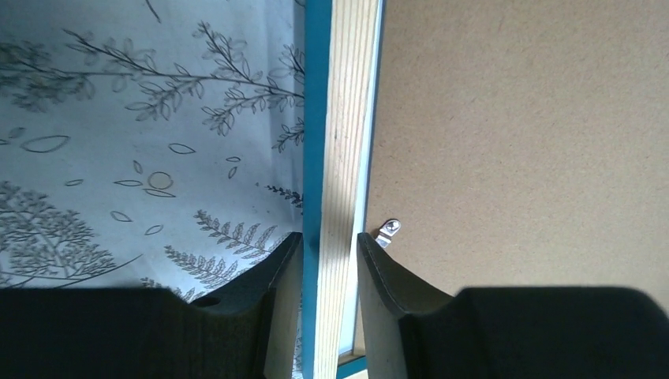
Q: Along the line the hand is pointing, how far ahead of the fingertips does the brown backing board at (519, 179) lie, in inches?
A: 2.2 in
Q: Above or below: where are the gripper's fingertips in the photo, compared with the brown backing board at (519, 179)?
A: below
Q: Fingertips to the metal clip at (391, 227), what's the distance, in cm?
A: 4.4 cm
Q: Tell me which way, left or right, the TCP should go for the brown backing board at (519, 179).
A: right
